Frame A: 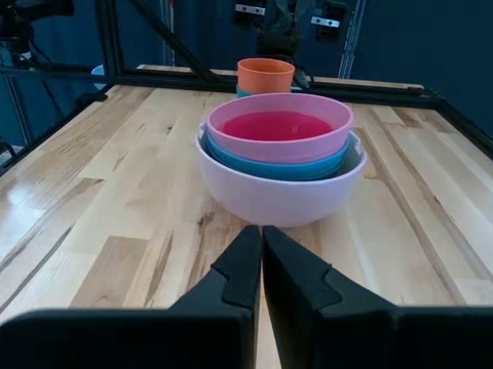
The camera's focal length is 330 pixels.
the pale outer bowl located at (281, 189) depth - 29.4 centimeters
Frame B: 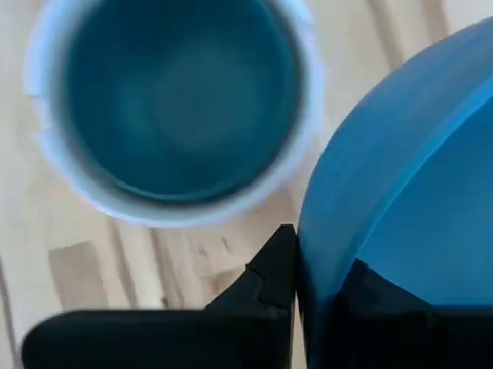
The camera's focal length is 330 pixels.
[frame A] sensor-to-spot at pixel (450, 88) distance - 150.4 centimeters
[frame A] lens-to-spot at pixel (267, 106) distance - 41.0 centimeters
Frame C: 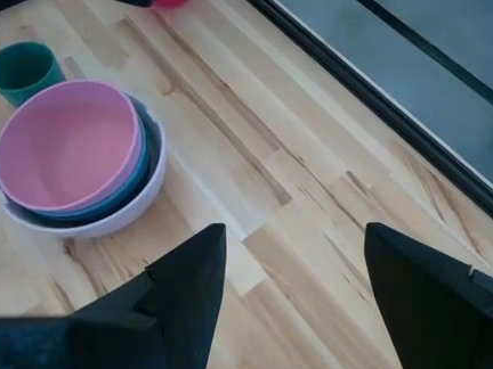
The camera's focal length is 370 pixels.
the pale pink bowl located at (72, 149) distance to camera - 44.8 centimeters
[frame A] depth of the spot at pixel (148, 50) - 139.8 centimeters
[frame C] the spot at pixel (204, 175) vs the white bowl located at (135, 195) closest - the white bowl located at (135, 195)
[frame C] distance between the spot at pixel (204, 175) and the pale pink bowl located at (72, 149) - 16.2 centimeters
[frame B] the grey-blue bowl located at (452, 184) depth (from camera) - 12.7 centimeters
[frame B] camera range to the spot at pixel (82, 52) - 23.0 centimeters
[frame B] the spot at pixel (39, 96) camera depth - 21.4 centimeters
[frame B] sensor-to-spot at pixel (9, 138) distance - 31.7 centimeters
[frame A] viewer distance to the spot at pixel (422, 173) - 50.7 centimeters
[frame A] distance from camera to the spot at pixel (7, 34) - 69.1 centimeters
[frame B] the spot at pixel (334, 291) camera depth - 6.7 centimeters
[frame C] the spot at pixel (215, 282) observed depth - 8.9 centimeters
